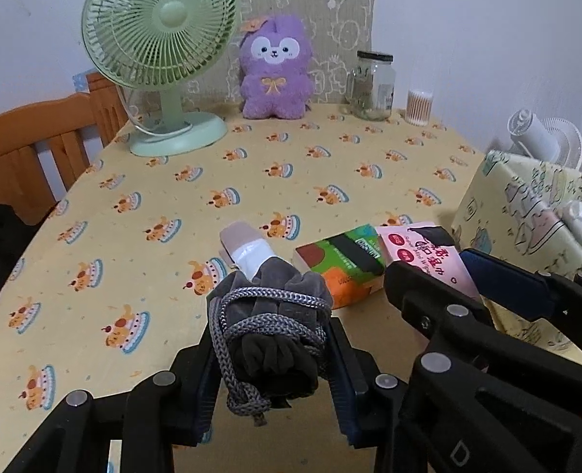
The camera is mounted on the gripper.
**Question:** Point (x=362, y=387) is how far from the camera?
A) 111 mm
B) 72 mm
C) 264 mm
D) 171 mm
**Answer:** B)

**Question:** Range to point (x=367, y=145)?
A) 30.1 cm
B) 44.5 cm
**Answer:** B)

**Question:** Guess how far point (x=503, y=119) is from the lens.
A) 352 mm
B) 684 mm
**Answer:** B)

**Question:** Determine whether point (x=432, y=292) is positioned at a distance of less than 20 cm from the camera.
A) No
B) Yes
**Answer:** B)

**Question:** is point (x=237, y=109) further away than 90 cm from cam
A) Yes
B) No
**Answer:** B)

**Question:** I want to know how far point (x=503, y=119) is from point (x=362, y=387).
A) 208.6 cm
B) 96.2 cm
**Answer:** B)

